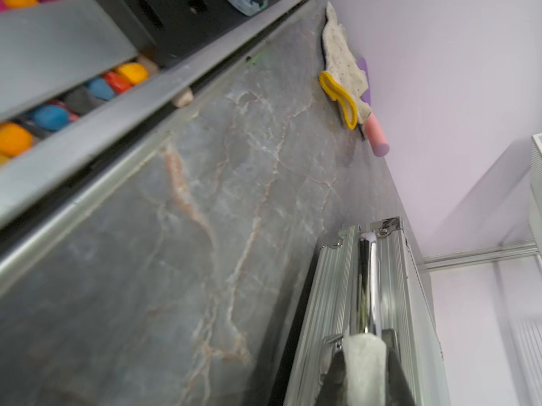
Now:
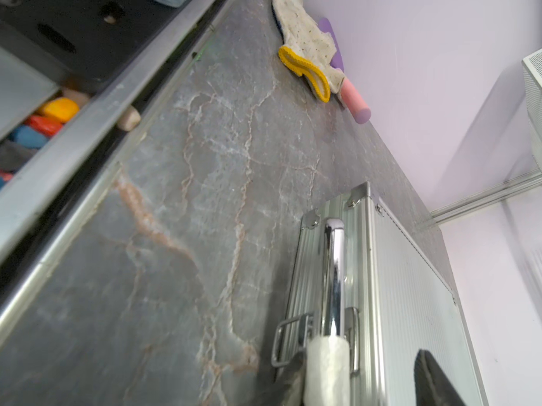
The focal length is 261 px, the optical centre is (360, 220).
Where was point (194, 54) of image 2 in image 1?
[249, 58]
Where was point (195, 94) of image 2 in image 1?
[244, 91]
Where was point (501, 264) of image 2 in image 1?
[485, 324]
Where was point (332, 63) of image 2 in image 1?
[362, 97]
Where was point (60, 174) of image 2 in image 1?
[120, 127]
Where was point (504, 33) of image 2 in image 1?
[519, 110]
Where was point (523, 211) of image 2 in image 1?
[513, 277]
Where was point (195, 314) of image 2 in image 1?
[201, 290]
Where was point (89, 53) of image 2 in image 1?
[172, 32]
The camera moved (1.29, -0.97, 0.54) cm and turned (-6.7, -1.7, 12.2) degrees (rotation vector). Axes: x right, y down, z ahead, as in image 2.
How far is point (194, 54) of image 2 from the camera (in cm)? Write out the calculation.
Match in image 1: (249, 58)
Lens distortion: small, but non-square pixels can throw off triangulation
Depth ≈ 17.2 cm
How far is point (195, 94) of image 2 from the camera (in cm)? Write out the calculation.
Match in image 1: (244, 91)
Lens distortion: small, but non-square pixels can throw off triangulation
Depth ≈ 16.0 cm
